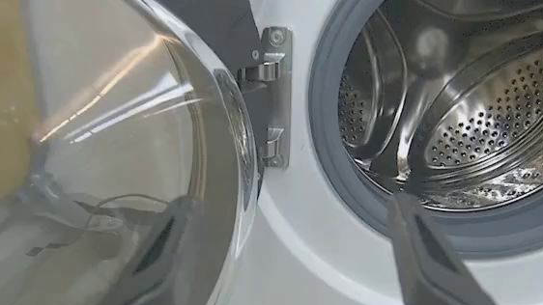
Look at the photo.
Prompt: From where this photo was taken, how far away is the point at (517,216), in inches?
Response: Close to 18.9 in.

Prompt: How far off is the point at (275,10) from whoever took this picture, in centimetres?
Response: I'd estimate 44.2 cm.

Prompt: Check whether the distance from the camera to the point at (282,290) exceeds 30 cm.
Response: yep

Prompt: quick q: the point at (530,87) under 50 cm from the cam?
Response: nope

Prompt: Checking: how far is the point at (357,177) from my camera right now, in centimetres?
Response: Maybe 48.5 cm.

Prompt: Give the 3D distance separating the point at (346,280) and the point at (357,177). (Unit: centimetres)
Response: It comes to 12.7 cm.

